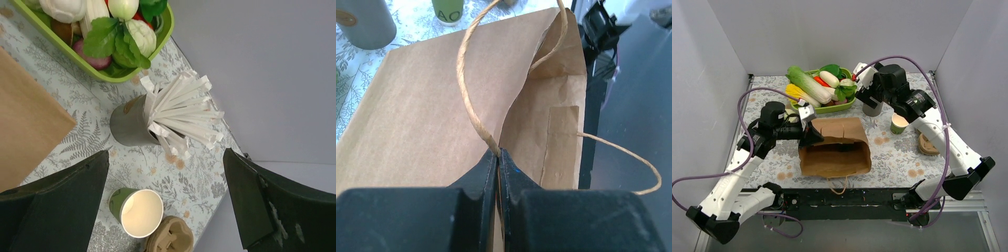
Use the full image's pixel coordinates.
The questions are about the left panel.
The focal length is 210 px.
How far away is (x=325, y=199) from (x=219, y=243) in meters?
0.624

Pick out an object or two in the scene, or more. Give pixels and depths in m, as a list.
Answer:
- grey straw holder (128, 126): 0.398 m

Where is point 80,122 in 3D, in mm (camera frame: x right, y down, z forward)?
(-186, -12, 436)

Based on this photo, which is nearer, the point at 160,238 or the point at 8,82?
the point at 8,82

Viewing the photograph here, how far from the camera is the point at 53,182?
8.7 cm

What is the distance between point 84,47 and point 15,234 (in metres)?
0.343

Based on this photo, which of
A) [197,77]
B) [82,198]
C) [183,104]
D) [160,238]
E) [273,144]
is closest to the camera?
[82,198]

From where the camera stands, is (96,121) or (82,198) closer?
(82,198)

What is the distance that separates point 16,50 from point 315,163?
2.650 feet

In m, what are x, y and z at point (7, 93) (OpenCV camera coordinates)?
(-0.209, -0.046, 0.265)

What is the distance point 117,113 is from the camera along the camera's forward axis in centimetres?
44.7

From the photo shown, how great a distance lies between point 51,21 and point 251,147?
0.688m

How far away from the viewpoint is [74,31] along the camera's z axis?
1.267 feet

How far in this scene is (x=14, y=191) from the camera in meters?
0.075

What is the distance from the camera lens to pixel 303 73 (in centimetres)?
47.7

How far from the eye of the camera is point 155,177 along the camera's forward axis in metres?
0.533

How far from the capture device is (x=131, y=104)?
0.403 m

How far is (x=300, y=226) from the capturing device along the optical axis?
63 mm
